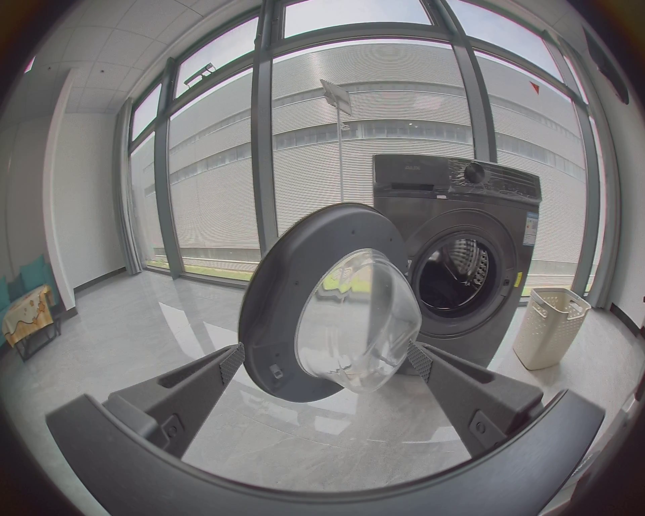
### Camera distance of the spot at pixel (197, 132)? Measure in meters.
It's about 1.246 metres away.

### If you stretched a string from the spot at pixel (298, 236) straight to the open door @ (283, 302), how long would it be? Measure in meters.
roughly 0.093 metres

### dist the spot at pixel (184, 310) to the spot at pixel (197, 132)? Measure in meters.
Approximately 1.647 metres.

### I want to know how far the open door @ (283, 302) is from the camera. Measure in meters.
It's about 0.233 metres away.

